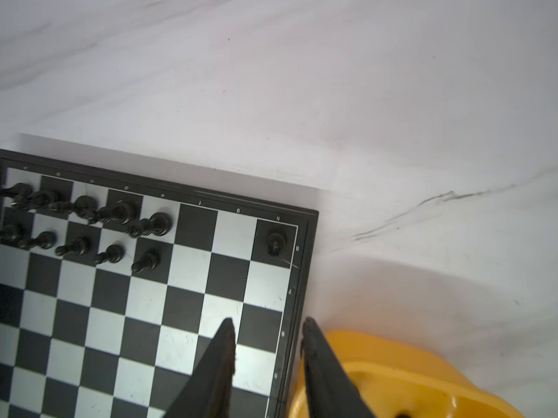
### Pick the nearer of the surface at column 88, row 227 and the surface at column 218, row 391. Reply in plain English.
Pretty sure it's the surface at column 218, row 391.

### Give me the depth of the surface at column 364, row 16. Roughly is fine. Reply in plain English.
The camera is 0.21 m from the surface at column 364, row 16.

### please estimate depth for the surface at column 236, row 322
Roughly is fine. Reply in plain English.
The depth is 0.21 m.

### How far from the camera would you say the surface at column 8, row 334 is? Roughly is fine. Reply in plain English.
It's 0.22 m away.

### How far into the scene is the surface at column 509, row 271, counting from the camera? Roughly is fine. Reply in plain English.
Close to 0.22 m.

### How much is the distance from the surface at column 236, row 322 to the surface at column 509, row 271? Roughly is fine. Reply in plain English.
My estimate is 0.24 m.

### At what distance from the camera does the surface at column 489, row 283 appear? Roughly is fine. Reply in plain English.
0.22 m from the camera.

